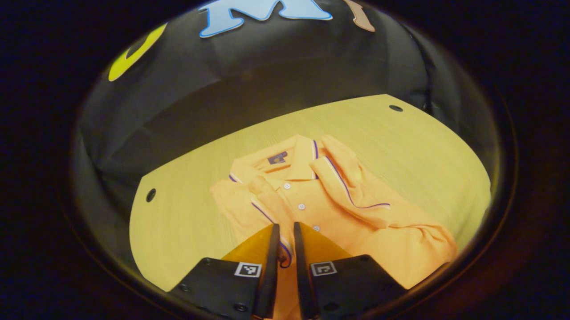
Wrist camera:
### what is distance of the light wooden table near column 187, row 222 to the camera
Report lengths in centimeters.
Looks like 20.8 cm.

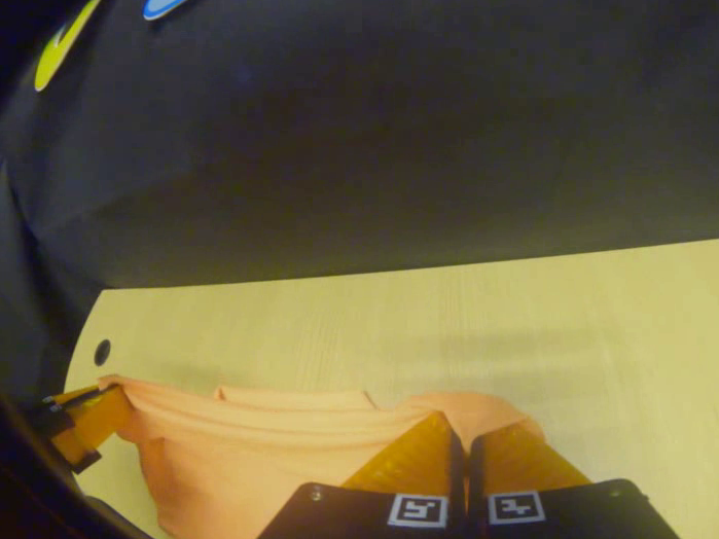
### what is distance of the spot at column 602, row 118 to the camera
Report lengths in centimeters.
Looks like 15.6 cm.

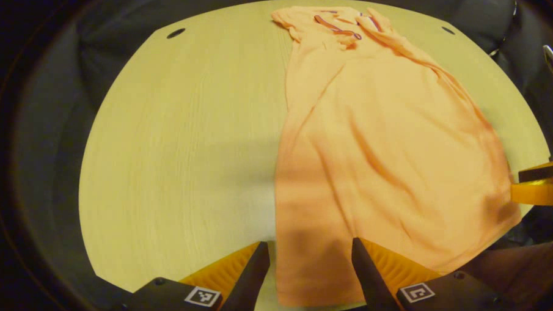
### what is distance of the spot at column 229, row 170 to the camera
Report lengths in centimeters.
Looks like 18.8 cm.

